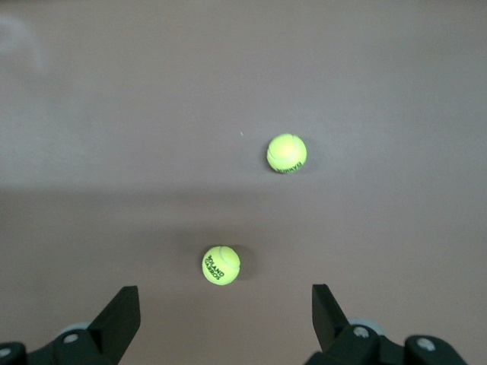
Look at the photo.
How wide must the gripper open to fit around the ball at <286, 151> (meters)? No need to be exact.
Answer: 0.07
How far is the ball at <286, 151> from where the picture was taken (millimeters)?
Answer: 487
